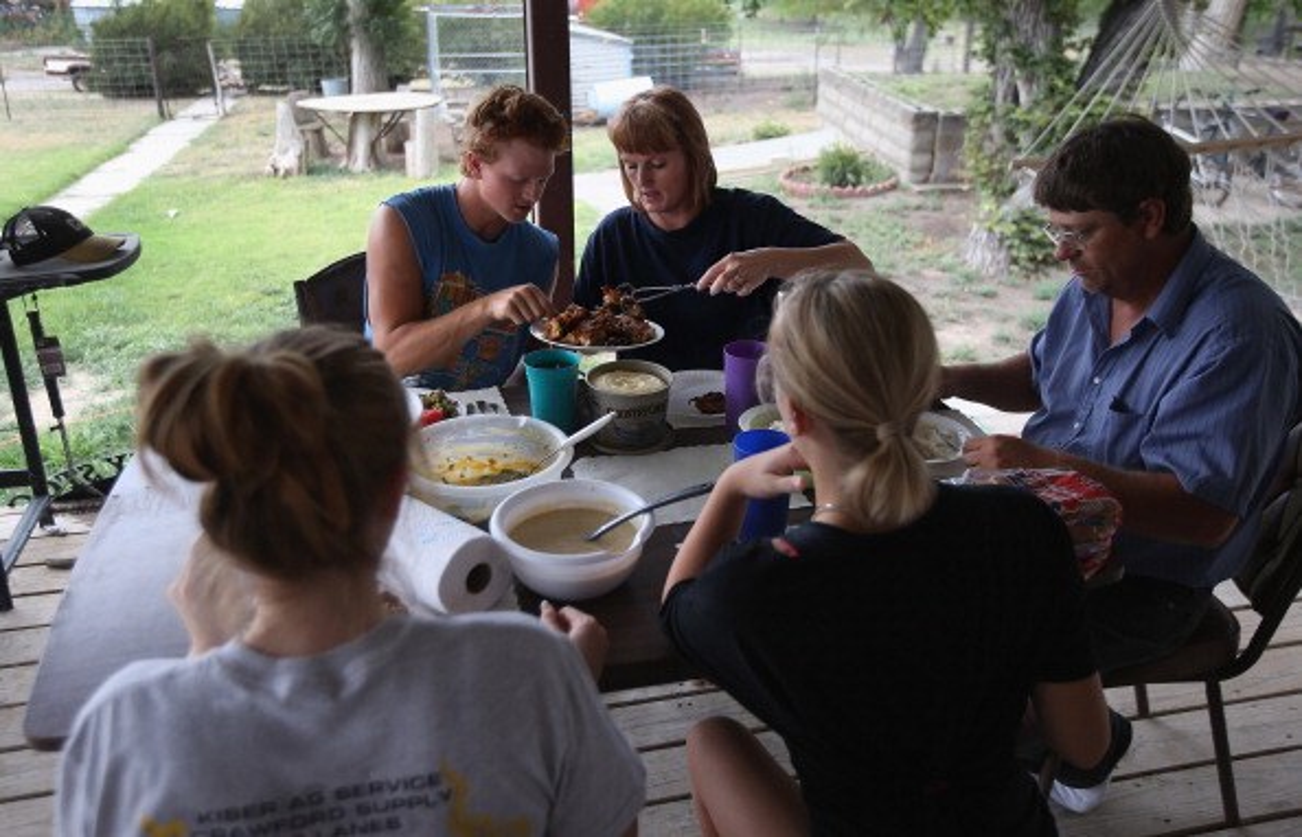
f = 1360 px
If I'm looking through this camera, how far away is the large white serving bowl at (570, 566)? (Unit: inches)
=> 84.3 inches
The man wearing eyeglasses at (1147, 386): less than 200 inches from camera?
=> yes
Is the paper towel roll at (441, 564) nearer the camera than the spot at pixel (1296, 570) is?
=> yes
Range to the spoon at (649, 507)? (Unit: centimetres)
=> 229.3 centimetres
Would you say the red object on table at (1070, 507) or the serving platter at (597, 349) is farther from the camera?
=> the serving platter
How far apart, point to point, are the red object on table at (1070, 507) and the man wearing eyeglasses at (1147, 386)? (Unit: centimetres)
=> 52.9 centimetres
